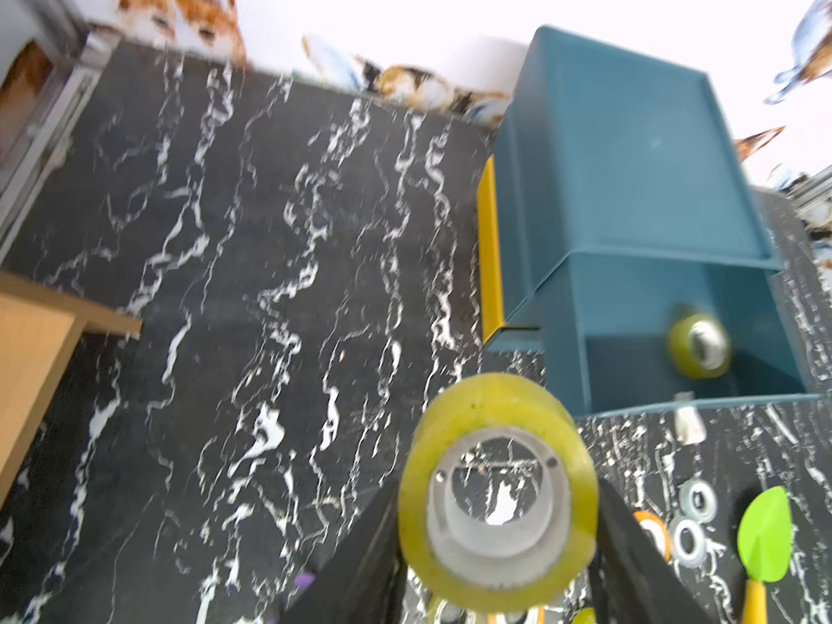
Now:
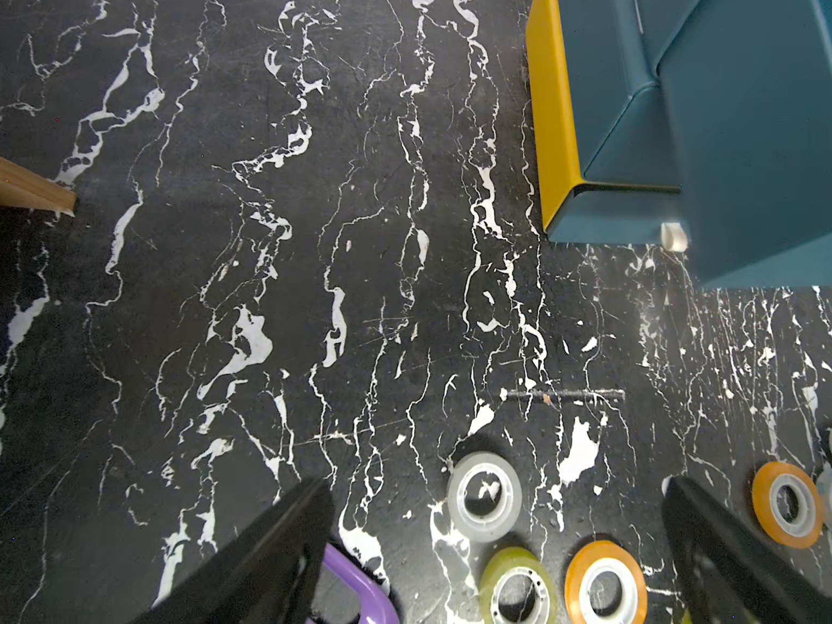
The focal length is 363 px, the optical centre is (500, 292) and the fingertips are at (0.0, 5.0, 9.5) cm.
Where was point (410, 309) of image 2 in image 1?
[385, 404]
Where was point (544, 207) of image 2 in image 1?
[484, 325]
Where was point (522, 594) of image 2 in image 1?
[456, 615]
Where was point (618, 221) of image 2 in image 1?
[533, 342]
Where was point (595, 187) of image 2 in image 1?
[514, 328]
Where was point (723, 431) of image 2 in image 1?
[605, 489]
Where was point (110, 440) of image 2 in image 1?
[163, 509]
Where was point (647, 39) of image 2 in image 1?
[533, 270]
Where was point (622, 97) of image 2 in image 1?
[521, 296]
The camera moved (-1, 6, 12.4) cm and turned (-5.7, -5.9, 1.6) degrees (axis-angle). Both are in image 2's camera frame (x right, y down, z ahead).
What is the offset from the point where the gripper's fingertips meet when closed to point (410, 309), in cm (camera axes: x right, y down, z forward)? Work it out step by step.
Match in image 1: (385, 404)
Lens distortion: small, but non-square pixels can throw off triangulation
Estimated depth ≈ 26.2 cm
Right of the camera = (x - centre x) · depth / focal length = (410 - 500) · 26.2 / 363 = -6.5 cm
Down from the camera = (y - centre y) · depth / focal length = (309 - 292) · 26.2 / 363 = 1.2 cm
From the fingertips = (right, down, depth) - fingertips = (-6.5, 1.2, 26.2) - (0.0, 5.0, 9.5) = (-6.5, -3.8, 16.7) cm
Between the fingers? no
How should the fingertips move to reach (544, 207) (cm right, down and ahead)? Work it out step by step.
Match in image 1: (484, 325)
Lens distortion: small, but non-square pixels can throw off triangulation
Estimated depth ≈ 29.0 cm
Right of the camera ≈ 3.5 cm
Down from the camera ≈ -6.4 cm
From the fingertips = (right, down, depth) - fingertips = (3.5, -6.4, 29.0) - (0.0, 5.0, 9.5) = (3.5, -11.4, 19.5) cm
Between the fingers? no
